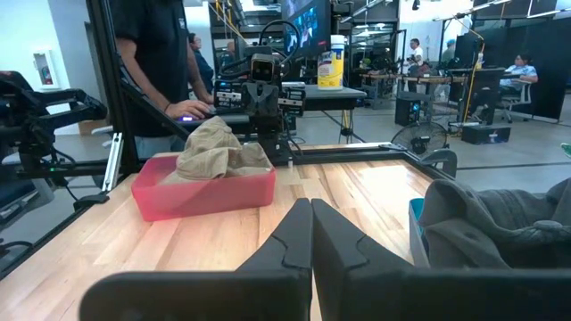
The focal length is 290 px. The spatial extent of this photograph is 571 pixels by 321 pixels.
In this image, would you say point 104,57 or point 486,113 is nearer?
point 104,57

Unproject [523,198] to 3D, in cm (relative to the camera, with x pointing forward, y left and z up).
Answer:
(28.7, -24.0, -3.6)

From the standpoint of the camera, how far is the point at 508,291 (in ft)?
0.12

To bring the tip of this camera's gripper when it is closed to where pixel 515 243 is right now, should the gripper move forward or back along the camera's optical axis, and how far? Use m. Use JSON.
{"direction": "forward", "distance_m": 0.124}

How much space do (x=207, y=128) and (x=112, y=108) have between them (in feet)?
0.94

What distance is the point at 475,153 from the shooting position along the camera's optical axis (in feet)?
12.24

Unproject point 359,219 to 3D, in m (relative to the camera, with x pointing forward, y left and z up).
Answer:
(0.499, -0.131, -0.099)

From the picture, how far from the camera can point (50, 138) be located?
76.4 cm

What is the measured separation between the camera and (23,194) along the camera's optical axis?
1.48 m

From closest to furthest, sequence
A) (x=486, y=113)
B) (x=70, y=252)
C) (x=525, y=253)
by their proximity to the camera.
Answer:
(x=525, y=253), (x=70, y=252), (x=486, y=113)

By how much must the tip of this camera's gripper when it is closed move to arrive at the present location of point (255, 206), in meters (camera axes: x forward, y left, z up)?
(0.440, 0.063, -0.065)

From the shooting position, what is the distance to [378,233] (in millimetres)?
459

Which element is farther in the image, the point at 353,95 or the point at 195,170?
the point at 353,95

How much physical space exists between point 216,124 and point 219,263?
306 mm

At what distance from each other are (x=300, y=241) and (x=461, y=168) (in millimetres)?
3783

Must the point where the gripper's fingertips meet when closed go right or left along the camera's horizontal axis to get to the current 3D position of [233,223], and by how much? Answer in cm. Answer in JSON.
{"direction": "left", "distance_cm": 9.6}

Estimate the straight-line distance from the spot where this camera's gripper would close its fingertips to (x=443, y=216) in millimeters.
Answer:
211

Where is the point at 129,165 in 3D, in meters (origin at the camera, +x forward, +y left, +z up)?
(0.757, 0.402, -0.008)

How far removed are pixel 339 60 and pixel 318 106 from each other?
0.766ft

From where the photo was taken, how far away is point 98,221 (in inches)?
20.46

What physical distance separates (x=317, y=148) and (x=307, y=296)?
868mm

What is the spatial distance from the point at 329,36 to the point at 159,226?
846 mm

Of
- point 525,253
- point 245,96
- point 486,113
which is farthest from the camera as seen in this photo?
point 486,113

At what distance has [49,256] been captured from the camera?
42.2cm

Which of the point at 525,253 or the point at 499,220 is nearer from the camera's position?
the point at 525,253

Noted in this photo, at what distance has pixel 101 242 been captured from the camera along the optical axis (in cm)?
45.6

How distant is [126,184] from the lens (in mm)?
686
